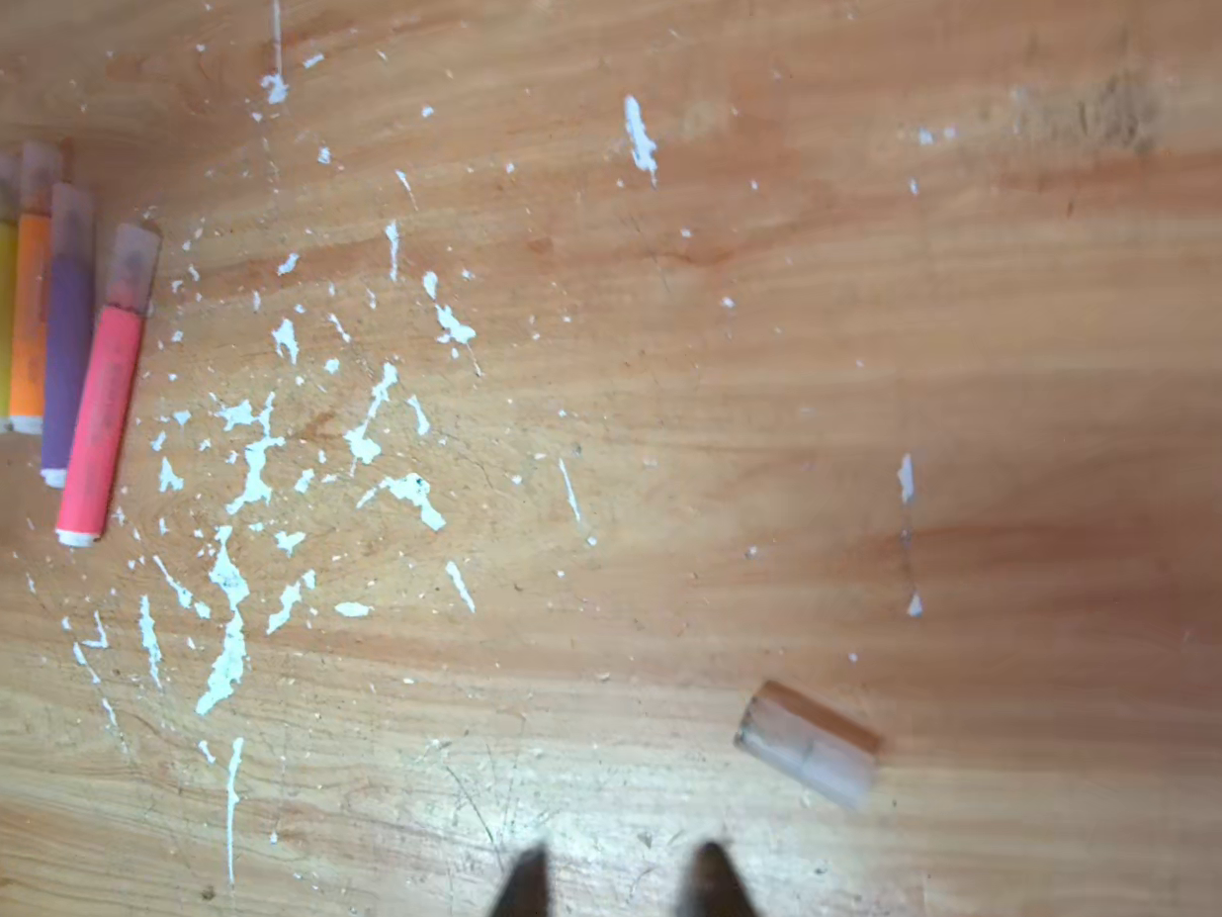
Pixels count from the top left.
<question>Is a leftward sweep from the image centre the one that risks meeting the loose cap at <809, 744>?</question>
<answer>no</answer>
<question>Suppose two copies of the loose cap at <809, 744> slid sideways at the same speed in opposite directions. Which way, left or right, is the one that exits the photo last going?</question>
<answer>left</answer>
